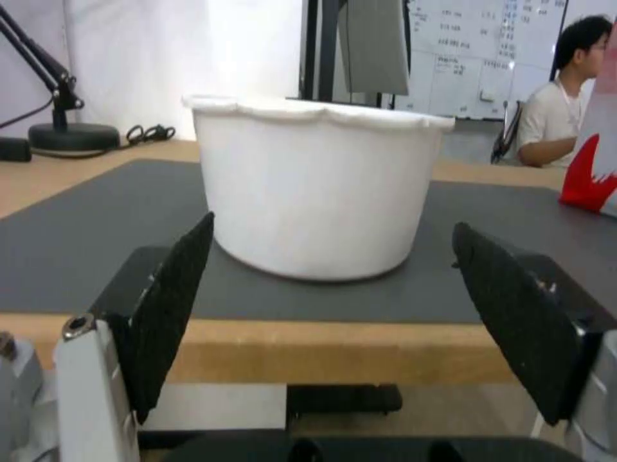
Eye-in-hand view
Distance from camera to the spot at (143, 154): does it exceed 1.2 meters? no
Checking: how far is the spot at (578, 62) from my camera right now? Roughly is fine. 1.9 meters
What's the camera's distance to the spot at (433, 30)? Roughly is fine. 2.7 meters
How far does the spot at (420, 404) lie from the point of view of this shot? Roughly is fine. 1.3 meters
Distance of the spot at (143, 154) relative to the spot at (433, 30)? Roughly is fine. 2.8 meters
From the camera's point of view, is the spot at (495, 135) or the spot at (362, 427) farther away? the spot at (495, 135)
